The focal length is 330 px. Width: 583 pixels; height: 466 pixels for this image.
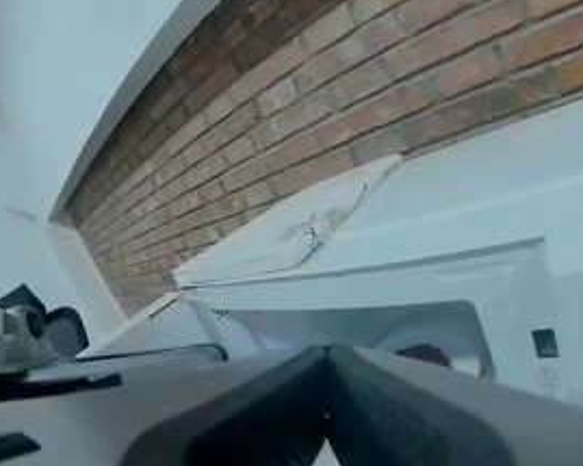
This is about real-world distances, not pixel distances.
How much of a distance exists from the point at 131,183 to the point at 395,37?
1.156 m

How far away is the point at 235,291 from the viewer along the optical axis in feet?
0.980

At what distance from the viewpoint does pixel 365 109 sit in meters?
0.558

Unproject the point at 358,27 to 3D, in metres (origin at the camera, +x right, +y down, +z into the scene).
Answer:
(0.110, -0.355, 0.489)

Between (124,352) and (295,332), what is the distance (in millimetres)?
230

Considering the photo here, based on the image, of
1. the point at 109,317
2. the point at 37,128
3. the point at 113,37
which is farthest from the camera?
the point at 109,317

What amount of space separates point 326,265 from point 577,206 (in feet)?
0.495

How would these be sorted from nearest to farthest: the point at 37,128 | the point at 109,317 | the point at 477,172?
the point at 477,172 → the point at 37,128 → the point at 109,317

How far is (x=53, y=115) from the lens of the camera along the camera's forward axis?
1.171 m

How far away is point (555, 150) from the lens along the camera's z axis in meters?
0.178

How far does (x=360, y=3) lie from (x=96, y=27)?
708 millimetres

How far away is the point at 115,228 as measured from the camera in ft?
5.323

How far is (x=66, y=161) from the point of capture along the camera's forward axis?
1.264m

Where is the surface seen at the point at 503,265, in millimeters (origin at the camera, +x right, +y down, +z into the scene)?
(98, 18, 135)

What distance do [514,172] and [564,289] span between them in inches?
4.80

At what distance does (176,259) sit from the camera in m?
1.328

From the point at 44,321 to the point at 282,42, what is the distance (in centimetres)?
128.1

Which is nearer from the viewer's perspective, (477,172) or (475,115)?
(477,172)

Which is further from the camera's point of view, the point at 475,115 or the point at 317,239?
the point at 475,115

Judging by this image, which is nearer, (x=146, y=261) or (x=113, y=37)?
(x=113, y=37)

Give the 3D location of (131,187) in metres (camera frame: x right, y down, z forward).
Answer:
(-0.658, -0.172, 1.290)

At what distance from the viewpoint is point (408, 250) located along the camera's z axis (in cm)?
17.5

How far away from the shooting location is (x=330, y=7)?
1.640 feet
